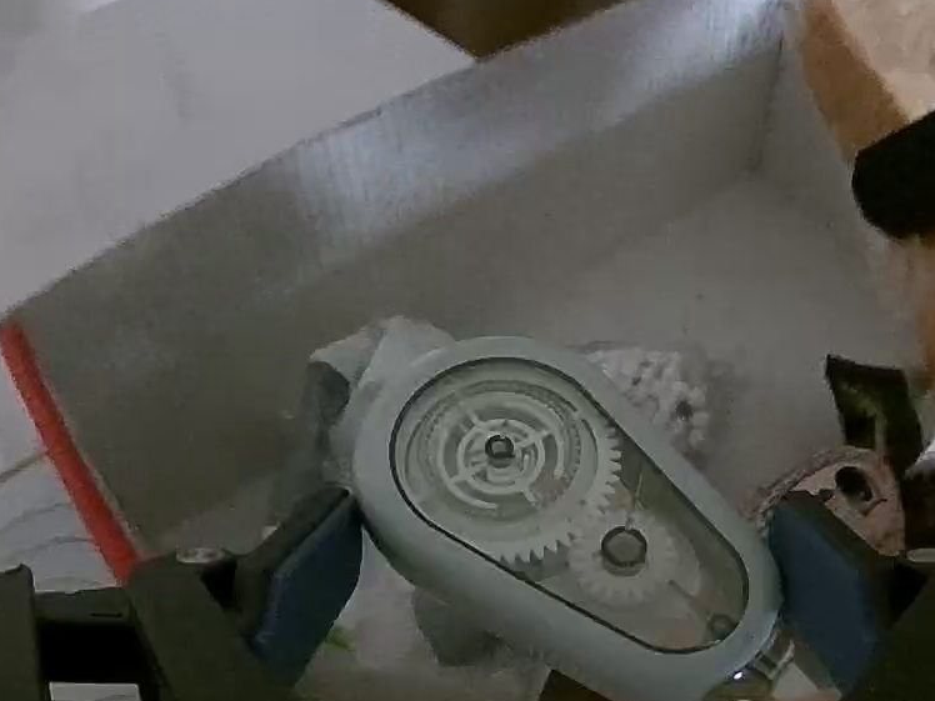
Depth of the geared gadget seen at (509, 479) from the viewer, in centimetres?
roughly 13.6 centimetres
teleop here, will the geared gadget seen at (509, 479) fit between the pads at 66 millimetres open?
yes
